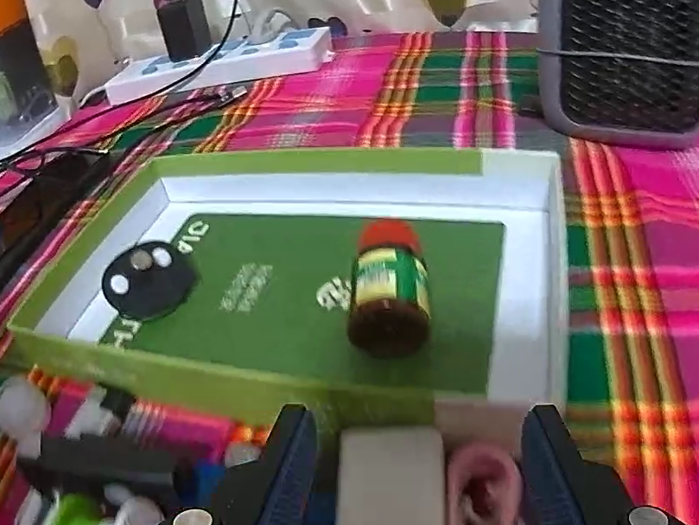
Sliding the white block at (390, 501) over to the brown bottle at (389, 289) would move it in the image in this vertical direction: up.
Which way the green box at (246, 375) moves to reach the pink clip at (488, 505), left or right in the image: right.
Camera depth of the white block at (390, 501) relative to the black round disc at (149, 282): closer.
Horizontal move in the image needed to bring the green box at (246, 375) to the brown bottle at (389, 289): right.
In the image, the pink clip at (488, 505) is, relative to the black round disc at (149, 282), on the right.
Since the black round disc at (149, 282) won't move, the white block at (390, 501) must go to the left in the image to meet it.
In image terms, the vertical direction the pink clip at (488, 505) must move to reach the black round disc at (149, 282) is up.
